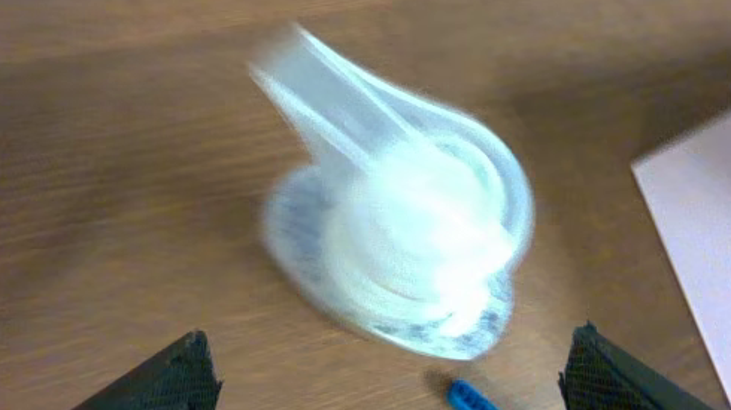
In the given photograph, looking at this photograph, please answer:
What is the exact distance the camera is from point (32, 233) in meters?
0.243

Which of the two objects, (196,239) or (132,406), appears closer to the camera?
(132,406)

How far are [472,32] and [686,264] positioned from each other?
0.177 metres

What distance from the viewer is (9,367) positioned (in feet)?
0.744

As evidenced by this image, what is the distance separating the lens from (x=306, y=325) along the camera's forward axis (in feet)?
0.779

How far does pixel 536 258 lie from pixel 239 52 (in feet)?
0.654

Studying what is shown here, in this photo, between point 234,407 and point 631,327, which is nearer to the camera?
point 234,407

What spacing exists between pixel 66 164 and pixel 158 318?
0.093m

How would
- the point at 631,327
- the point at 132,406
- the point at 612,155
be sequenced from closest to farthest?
the point at 132,406 < the point at 631,327 < the point at 612,155

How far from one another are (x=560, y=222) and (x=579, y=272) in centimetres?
2.8

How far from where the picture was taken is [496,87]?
10.98 inches

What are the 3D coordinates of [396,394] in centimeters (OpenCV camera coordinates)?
(1.5, 8.9, 23.2)

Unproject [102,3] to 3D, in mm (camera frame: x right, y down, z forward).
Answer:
(-150, -115, 278)

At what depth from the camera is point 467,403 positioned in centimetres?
22.3

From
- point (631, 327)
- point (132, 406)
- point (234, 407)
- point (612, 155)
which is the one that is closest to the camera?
point (132, 406)

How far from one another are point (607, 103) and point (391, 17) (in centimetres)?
14.1

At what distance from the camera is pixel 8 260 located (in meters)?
0.239

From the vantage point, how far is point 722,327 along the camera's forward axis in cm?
23.3

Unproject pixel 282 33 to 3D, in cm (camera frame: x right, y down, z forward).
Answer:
(-4.8, -10.0, 27.9)

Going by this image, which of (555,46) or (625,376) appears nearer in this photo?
(625,376)

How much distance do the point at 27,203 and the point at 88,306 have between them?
6.2 cm

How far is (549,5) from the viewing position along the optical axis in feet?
0.976

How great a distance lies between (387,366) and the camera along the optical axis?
235 mm
